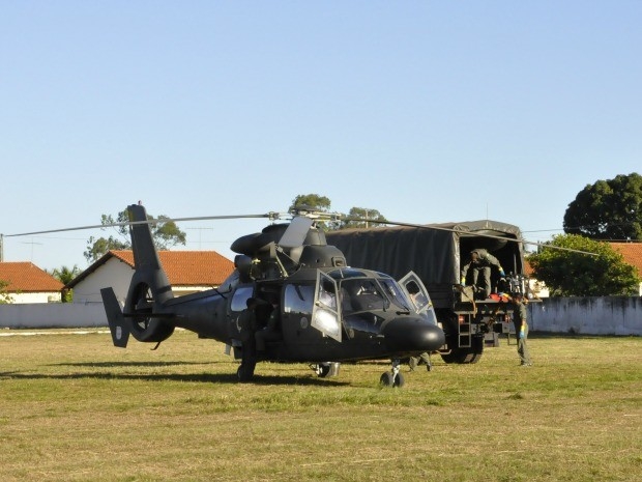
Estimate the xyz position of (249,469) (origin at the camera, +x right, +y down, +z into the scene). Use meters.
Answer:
(-0.67, 2.13, 10.74)

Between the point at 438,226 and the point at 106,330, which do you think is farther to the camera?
the point at 106,330

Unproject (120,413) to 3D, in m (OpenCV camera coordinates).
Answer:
(-2.83, 2.43, 16.23)

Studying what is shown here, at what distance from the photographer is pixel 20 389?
20.5 metres

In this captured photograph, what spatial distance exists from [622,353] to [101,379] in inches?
560

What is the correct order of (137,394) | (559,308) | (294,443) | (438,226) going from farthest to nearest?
(559,308) → (438,226) → (137,394) → (294,443)

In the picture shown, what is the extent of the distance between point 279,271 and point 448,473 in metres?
11.4

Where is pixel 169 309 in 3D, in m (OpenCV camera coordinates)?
(-3.21, 1.45, 24.31)

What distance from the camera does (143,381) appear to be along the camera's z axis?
21.9m

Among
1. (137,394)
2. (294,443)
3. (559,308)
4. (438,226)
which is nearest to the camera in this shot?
(294,443)

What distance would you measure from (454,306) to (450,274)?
0.76 meters

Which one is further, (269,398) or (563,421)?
(269,398)

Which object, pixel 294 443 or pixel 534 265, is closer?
pixel 294 443

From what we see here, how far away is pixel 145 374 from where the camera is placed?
79.2 ft

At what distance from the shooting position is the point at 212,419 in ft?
49.7

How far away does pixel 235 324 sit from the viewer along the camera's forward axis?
72.4ft

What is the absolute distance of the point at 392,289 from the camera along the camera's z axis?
20359mm

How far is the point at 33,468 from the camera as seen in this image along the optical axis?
36.3 ft

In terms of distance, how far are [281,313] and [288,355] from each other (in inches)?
30.4

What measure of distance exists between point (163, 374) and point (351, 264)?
707 centimetres

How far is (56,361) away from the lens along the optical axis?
97.7 feet

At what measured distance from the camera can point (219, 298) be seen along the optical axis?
23.1 metres

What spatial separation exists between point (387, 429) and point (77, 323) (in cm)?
5755
